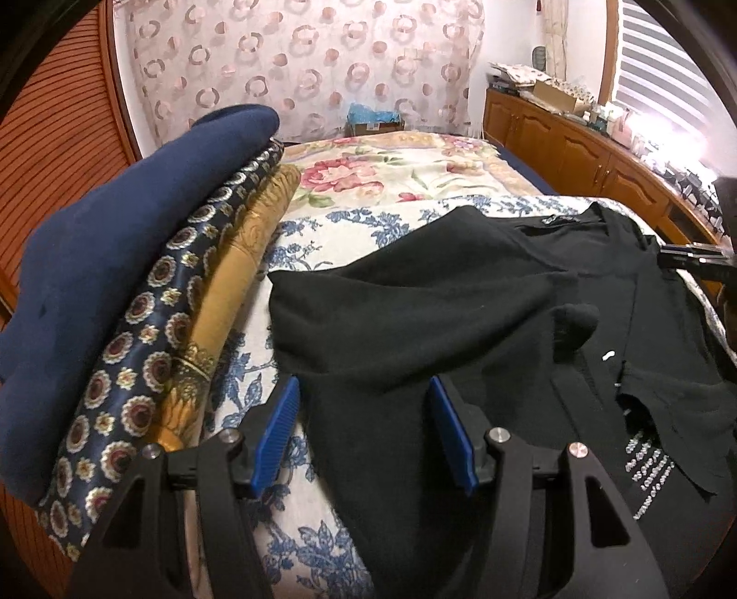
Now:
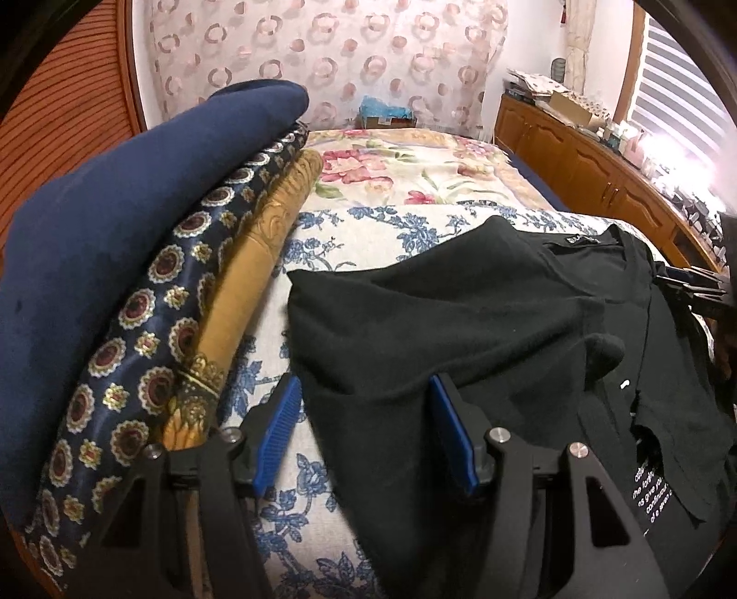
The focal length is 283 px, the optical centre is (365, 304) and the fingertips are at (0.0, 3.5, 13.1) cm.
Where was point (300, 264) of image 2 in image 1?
[282, 267]
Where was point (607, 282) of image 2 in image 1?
[587, 258]
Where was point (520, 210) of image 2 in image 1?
[495, 198]
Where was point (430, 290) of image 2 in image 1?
[400, 279]
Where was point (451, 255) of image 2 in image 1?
[418, 245]
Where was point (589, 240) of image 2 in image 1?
[567, 219]
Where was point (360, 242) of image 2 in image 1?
[337, 243]
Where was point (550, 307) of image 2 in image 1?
[520, 283]
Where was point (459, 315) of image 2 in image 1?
[429, 299]
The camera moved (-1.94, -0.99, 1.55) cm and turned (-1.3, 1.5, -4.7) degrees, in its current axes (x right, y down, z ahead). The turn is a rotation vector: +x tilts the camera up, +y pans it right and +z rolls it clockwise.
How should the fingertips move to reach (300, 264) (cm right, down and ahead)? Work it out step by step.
Same point in image 1: (282, 267)
Lens distortion: small
Corrected for the turn = (282, 267) rotated by (1.3, -1.5, 4.7) degrees = (277, 253)
Disparity in x = 277 − 300 = -23 px
Pixels from centre = 277 − 365 = -88 px
Depth = (focal length × move right − pixels from centre × move ahead) / disparity = (283 × (-1.94) − (-88) × 1.55) / (-23) = (-549.02 − (-136.4)) / (-23) = -412.62 / (-23) = 17.9 cm
Right of the camera ≈ -4.3 cm
Down from the camera ≈ -2.6 cm
Offset = (right, down, depth) − fingertips = (-4.3, -2.6, 17.9) − (0.0, 3.5, 13.1) = (-4.3, -6.1, 4.8) cm
If I closed now, would that point be between the fingertips? no
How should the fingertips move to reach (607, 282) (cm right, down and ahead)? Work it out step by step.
Same point in image 1: (587, 258)
Lens distortion: too large to triangulate
Depth ≈ 18.0 cm
Right of the camera ≈ 21.4 cm
Down from the camera ≈ -1.9 cm
Offset = (right, down, depth) − fingertips = (21.4, -1.9, 18.0) − (0.0, 3.5, 13.1) = (21.4, -5.4, 4.9) cm
If I closed now, would that point be between the fingertips? no
